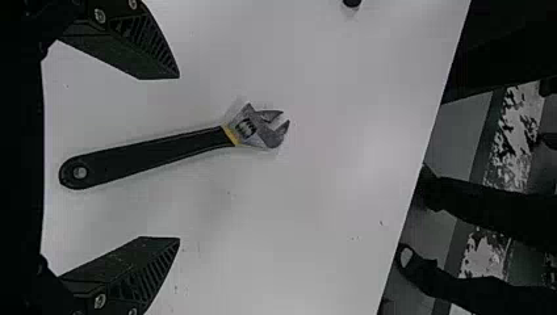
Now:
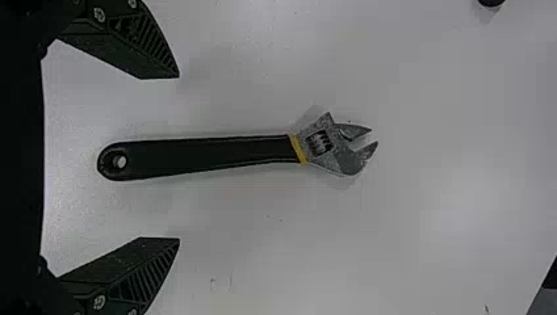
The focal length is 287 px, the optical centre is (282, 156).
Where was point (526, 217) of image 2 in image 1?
[396, 156]
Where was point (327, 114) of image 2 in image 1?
[248, 105]
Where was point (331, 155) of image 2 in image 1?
[257, 136]
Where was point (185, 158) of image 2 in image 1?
[140, 158]
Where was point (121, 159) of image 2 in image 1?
[80, 170]
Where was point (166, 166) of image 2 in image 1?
[124, 168]
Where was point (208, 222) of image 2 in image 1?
[169, 207]
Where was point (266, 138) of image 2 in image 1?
[204, 131]
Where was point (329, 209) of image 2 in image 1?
[263, 177]
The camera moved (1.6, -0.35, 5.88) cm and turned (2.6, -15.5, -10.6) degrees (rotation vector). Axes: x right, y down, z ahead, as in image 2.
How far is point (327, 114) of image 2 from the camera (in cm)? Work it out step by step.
Same point in image 1: (248, 105)
Lens distortion: small
With the camera's turn undone = (248, 105) rotated by (-2.6, 15.5, 10.6) degrees = (335, 120)
Disparity in x = 335 − 327 = 8 px, too small to triangulate
Depth by eye ≈ 21.1 cm
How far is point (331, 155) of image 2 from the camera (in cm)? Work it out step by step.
Same point in image 1: (257, 136)
Lens distortion: small
With the camera's turn undone = (257, 136) rotated by (-2.6, 15.5, 10.6) degrees = (338, 152)
Disparity in x = 338 − 331 = 7 px, too small to triangulate
Depth by eye ≈ 20.8 cm
